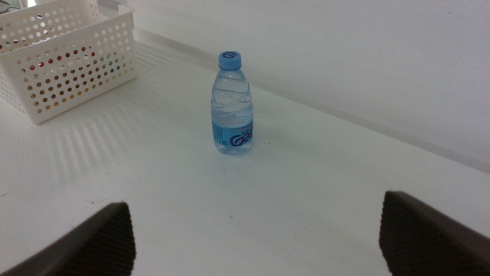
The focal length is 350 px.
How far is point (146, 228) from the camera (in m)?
0.454
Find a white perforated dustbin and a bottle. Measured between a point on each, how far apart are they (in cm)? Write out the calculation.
White perforated dustbin: pixel (69, 62), depth ≈ 62.6 cm
Bottle: pixel (232, 107), depth ≈ 51.1 cm
Difference across the image ≈ 31.0 cm
Depth difference = 62.6 - 51.1 = 11.5 cm
Straight-line distance = √(difference across the image² + depth difference²) = √(31.0² + 11.5²) = 33.1 cm
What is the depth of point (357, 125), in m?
0.642
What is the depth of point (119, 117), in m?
0.646
